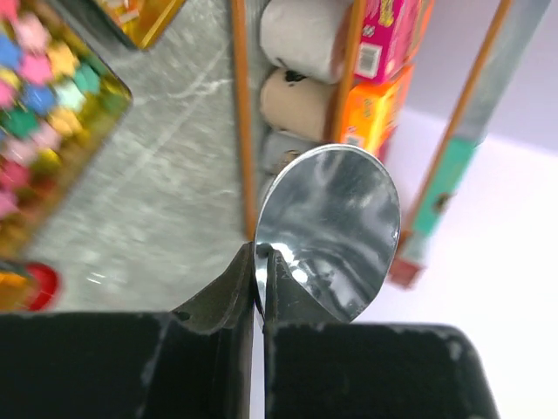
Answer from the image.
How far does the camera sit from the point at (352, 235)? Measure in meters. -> 0.158
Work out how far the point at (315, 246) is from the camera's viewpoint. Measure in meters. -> 0.156
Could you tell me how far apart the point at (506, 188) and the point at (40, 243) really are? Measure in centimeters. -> 79.8
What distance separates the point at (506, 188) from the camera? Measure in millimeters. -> 698
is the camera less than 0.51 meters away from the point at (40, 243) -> Yes
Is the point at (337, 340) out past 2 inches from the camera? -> No
